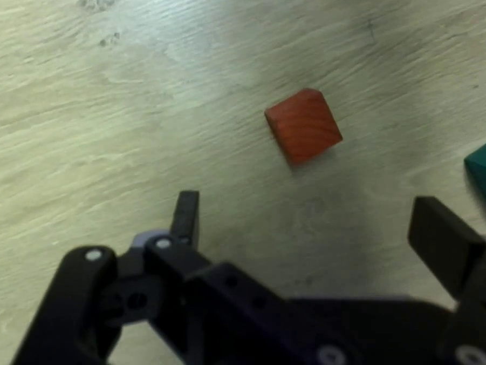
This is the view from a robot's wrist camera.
required jaw opening for the orange block (cm)	4.1
the orange block observed depth (cm)	27.7
